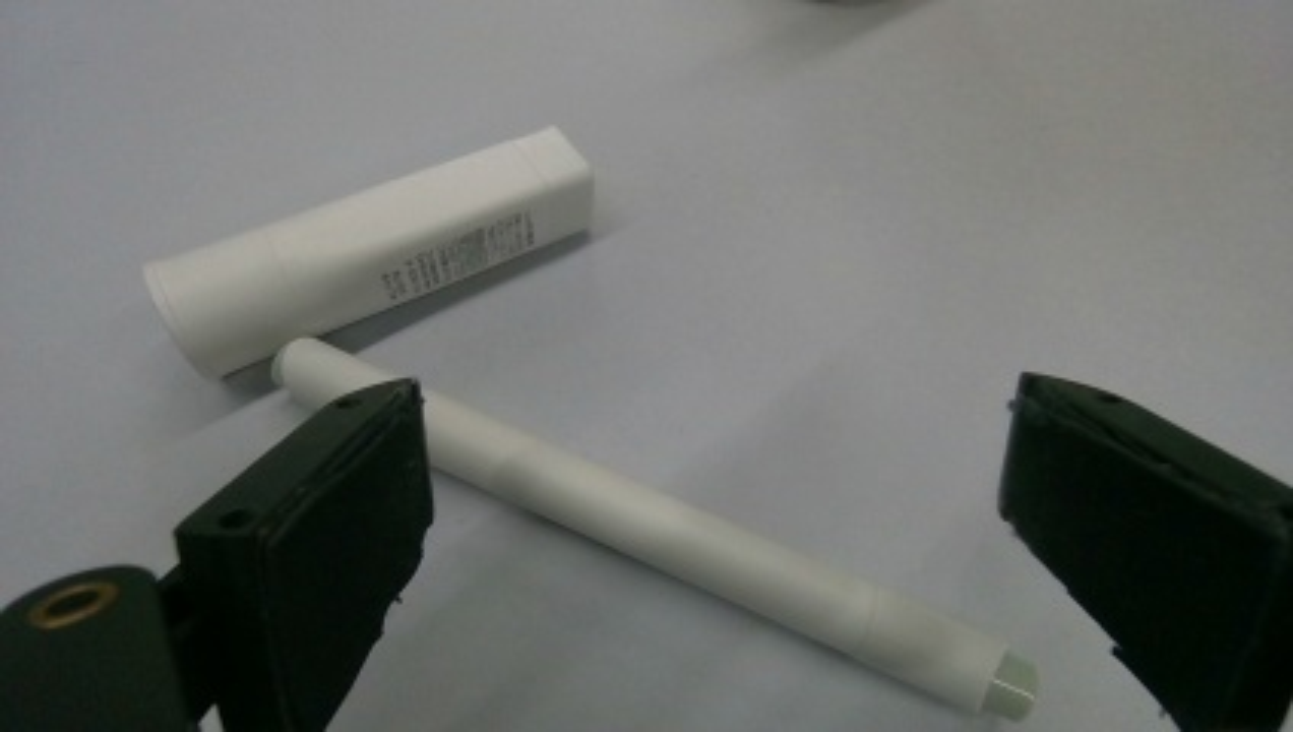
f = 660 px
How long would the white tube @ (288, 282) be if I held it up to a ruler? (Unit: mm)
87mm
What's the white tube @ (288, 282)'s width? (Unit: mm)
24mm
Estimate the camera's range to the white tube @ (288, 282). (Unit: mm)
126mm
